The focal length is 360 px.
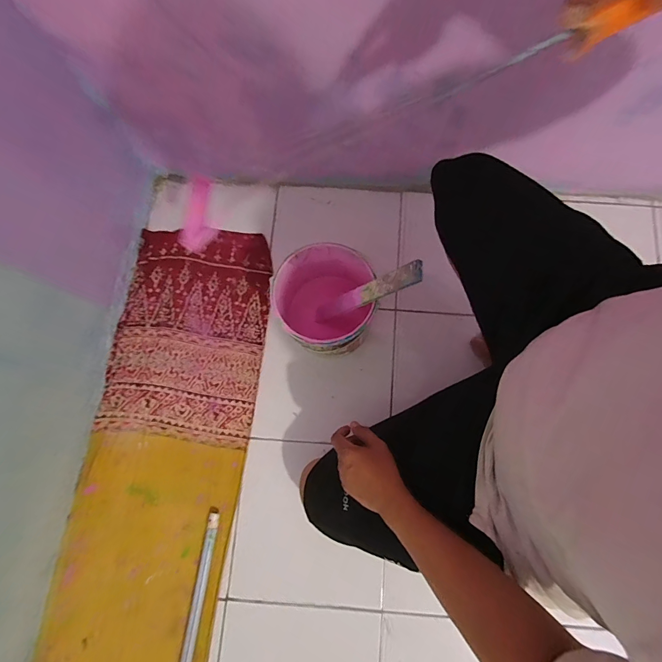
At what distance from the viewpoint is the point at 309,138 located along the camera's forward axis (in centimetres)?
75.8

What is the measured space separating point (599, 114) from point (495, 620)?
0.824 m

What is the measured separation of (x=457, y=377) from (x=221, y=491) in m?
0.547

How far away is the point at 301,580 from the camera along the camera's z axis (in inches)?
27.61

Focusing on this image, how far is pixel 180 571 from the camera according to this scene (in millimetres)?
722

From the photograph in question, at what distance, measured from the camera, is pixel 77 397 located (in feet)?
2.443

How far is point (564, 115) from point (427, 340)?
0.494 m

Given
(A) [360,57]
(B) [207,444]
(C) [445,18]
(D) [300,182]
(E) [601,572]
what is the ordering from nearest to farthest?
1. (E) [601,572]
2. (C) [445,18]
3. (A) [360,57]
4. (B) [207,444]
5. (D) [300,182]

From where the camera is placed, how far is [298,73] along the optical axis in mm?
626

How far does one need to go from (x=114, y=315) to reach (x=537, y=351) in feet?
2.703

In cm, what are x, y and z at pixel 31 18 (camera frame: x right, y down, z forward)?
(-44.5, -46.7, 57.4)

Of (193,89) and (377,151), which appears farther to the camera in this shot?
(377,151)

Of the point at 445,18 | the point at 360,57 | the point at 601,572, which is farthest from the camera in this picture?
the point at 360,57

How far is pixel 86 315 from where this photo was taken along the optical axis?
29.41 inches

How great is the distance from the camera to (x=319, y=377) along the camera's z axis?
2.580 ft

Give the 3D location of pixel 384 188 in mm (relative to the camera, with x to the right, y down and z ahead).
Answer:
(133, -347, 883)

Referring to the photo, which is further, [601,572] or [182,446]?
[182,446]

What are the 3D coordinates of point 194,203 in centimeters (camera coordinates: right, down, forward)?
(-18.0, -16.9, 49.4)

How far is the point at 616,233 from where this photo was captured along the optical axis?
2.703 feet

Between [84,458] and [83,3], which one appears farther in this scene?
[84,458]

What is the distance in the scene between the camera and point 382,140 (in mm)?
765

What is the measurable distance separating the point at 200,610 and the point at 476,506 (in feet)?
1.948

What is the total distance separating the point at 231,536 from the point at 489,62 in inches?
37.72
